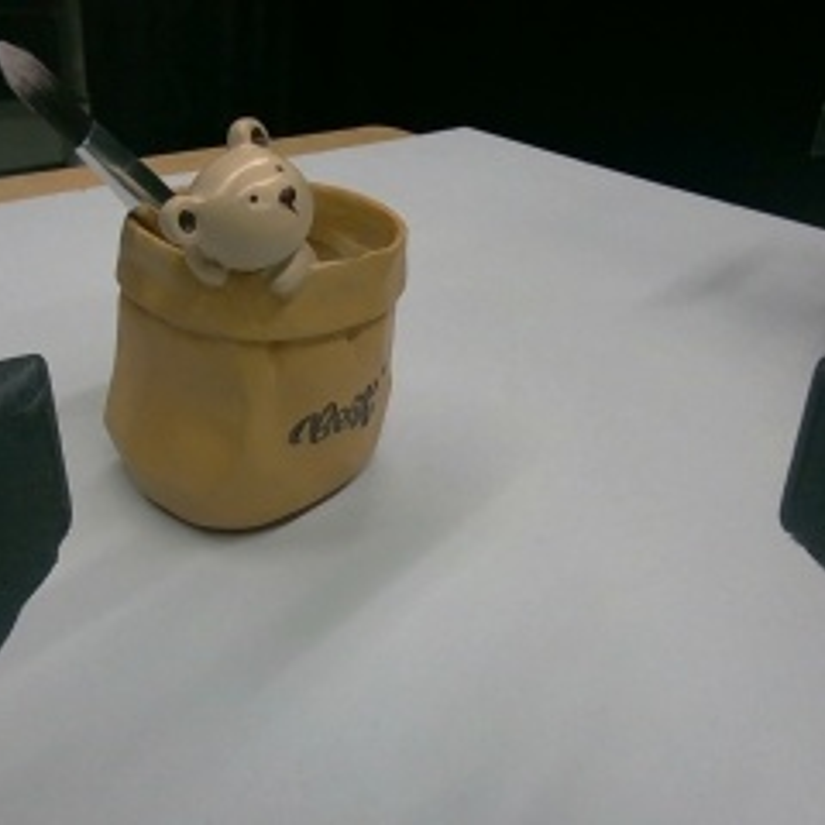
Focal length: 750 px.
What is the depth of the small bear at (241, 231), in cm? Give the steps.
Real span ≈ 3.2 cm
Opposite edges: (200, 279), (295, 170)
Span in pixels = √((295 − 200)² + (279 − 170)²) = 145 px
Depth = focal length × real span / span in pixels = 750 × 3.2 / 145 = 16.6 cm
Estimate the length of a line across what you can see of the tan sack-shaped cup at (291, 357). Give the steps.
Real span ≈ 7.4 cm
Opposite edges: (119, 344), (389, 365)
Span in pixels = √((389 − 119)² + (365 − 344)²) = 271 px
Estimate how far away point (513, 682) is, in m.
0.180
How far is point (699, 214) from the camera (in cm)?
54.9
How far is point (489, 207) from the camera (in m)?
0.500
